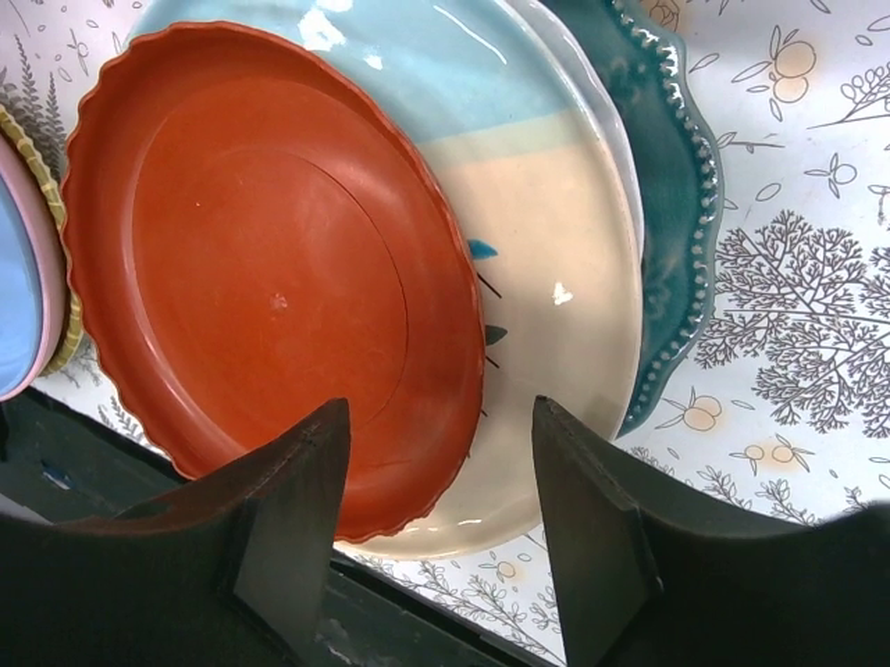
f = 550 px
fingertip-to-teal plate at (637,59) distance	11.3 cm
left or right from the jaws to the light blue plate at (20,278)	left
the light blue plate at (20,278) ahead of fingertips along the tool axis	13.2 cm
